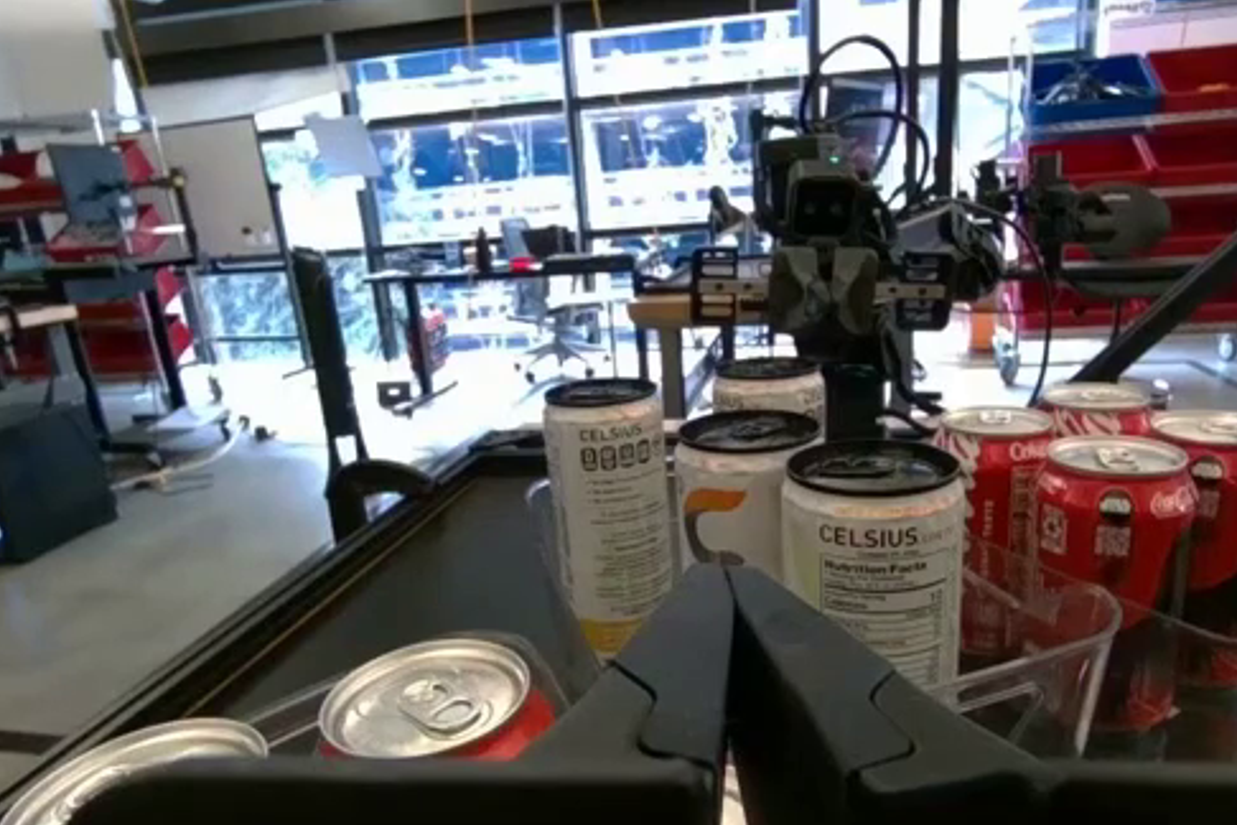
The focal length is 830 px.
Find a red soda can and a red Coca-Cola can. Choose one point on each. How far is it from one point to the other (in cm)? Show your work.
Red soda can: at (1095, 408), depth ≈ 43.0 cm
Red Coca-Cola can: at (441, 698), depth ≈ 24.3 cm
Difference in the image plane ≈ 31.1 cm
Depth difference = 43.0 − 24.3 = 18.7 cm
Total distance = √(difference in the image plane² + depth difference²) = √(31.1² + 18.7²) = 36.3 cm
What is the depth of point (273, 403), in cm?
447.0
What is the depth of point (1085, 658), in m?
0.326
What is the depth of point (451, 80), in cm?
420.4
